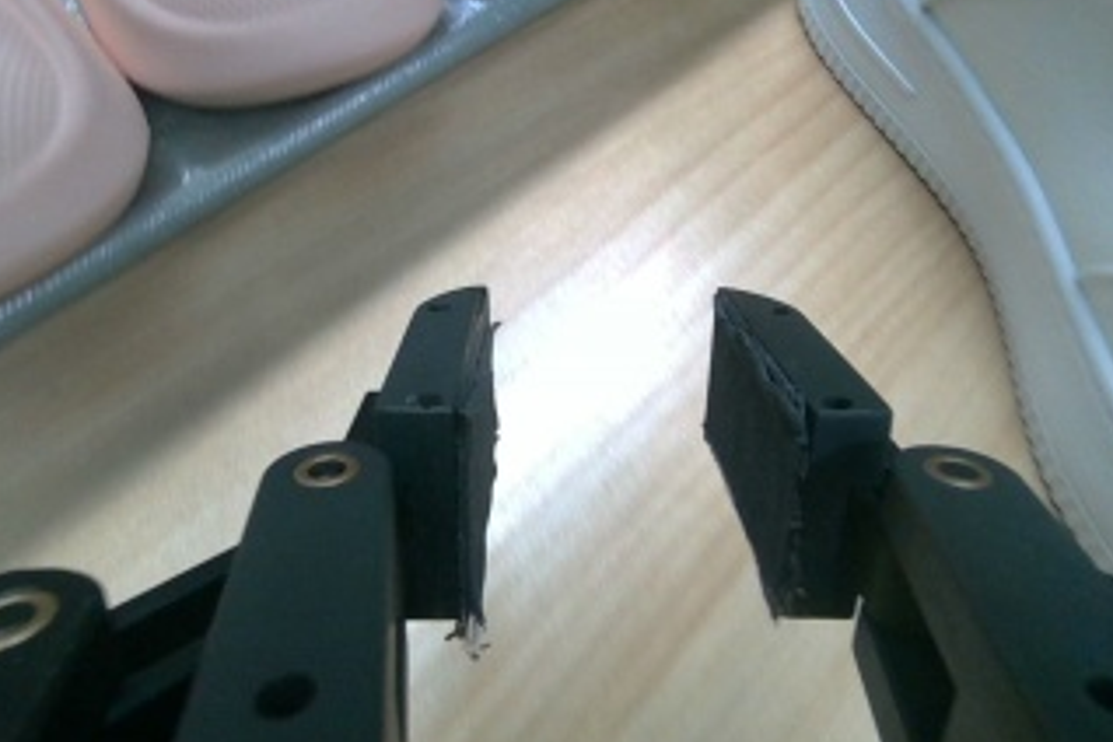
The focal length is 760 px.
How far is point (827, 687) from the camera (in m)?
0.149
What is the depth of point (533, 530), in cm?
15.7
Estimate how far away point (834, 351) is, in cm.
9.1
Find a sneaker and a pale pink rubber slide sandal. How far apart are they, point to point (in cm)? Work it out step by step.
Sneaker: pixel (1065, 71), depth ≈ 16.0 cm
Pale pink rubber slide sandal: pixel (236, 26), depth ≈ 17.1 cm
Offset across the image ≈ 18.1 cm
Depth offset = 17.1 - 16.0 = 1.1 cm
Total distance = √(offset across the image² + depth offset²) = √(18.1² + 1.1²) = 18.1 cm
